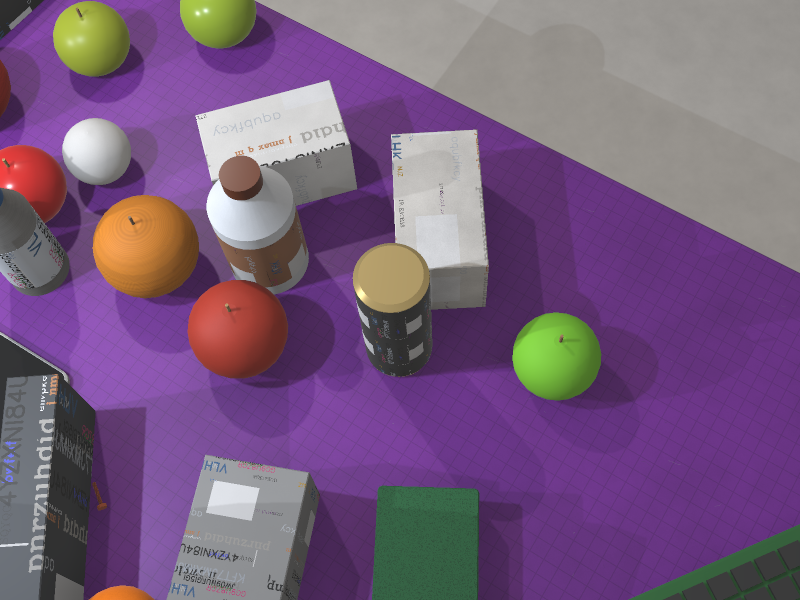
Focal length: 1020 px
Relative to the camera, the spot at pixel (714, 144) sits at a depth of 66.7 inches.
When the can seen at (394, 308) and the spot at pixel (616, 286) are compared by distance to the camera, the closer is the can seen at (394, 308).
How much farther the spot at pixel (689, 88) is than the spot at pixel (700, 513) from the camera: 38.9 inches.
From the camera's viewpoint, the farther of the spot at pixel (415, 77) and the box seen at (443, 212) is the spot at pixel (415, 77).
